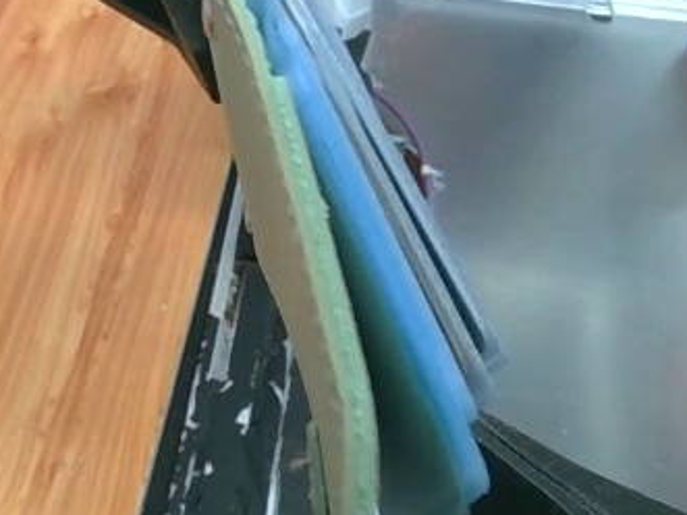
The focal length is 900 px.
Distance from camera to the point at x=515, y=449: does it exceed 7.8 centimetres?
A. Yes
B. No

A

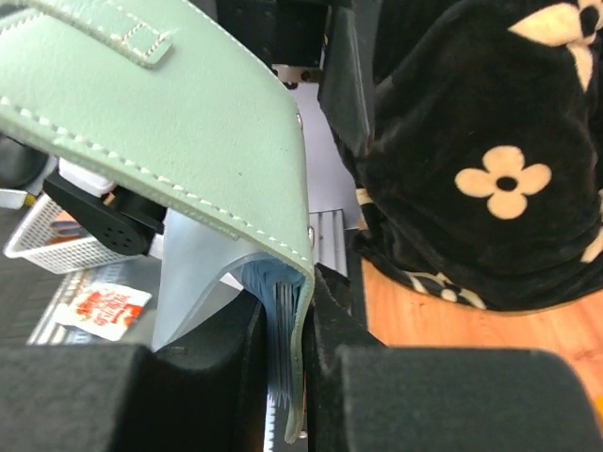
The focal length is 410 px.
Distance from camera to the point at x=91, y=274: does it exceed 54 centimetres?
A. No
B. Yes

B

